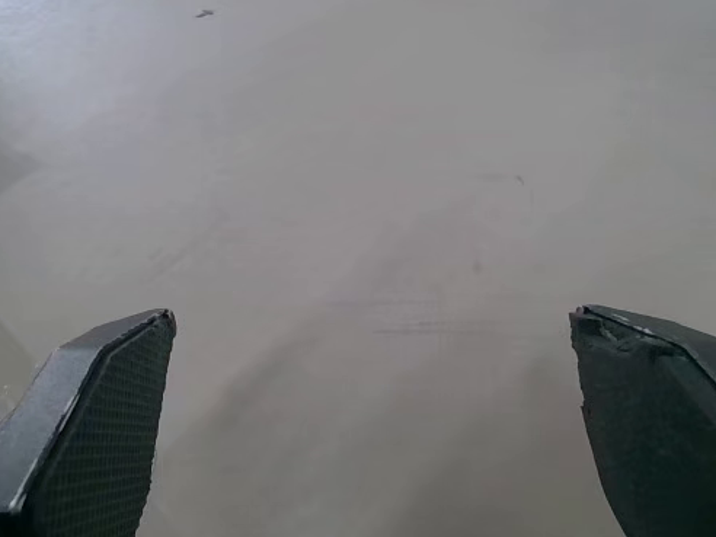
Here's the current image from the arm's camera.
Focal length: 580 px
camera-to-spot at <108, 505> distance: 3 inches
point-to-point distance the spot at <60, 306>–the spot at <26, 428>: 5 inches
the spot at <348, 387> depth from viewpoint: 6 inches
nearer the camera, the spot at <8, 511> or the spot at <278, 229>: The spot at <8, 511>
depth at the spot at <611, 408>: 3 inches
